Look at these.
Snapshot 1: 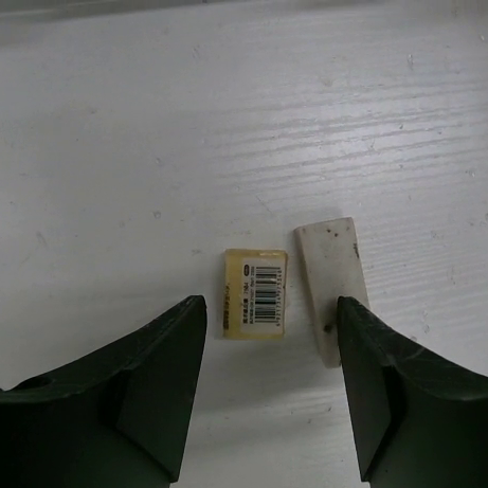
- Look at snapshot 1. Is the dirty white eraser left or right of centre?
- Right.
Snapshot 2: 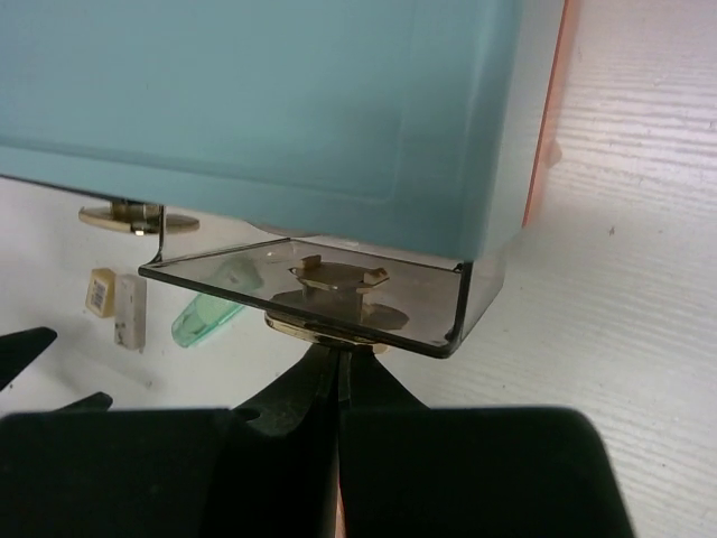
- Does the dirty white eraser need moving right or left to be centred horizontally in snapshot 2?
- Right.
